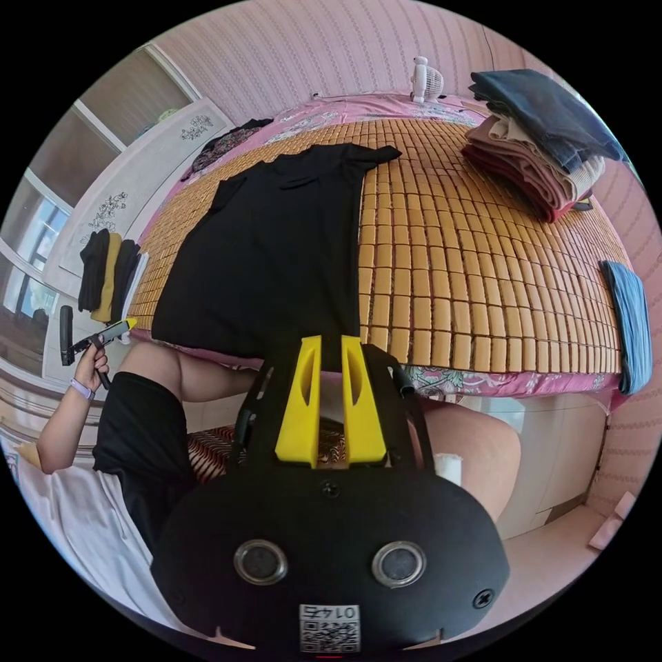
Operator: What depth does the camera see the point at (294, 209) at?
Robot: Roughly 0.321 m.
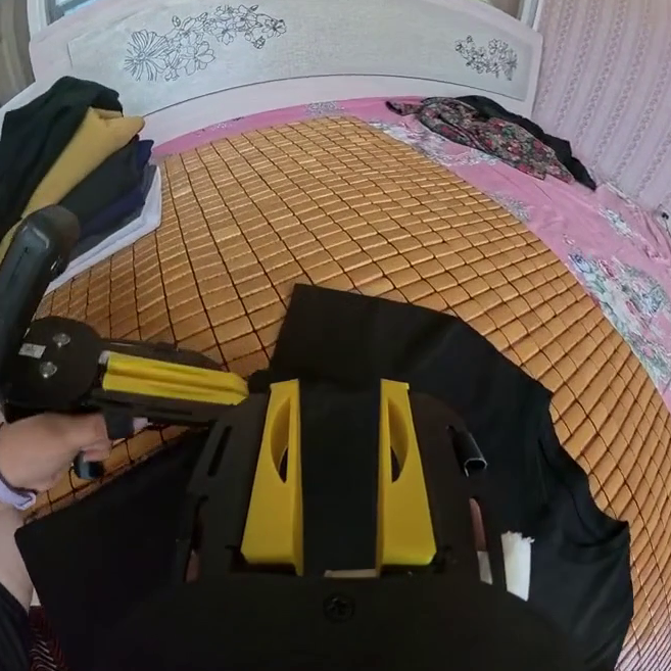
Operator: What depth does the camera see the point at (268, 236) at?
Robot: Roughly 0.374 m.
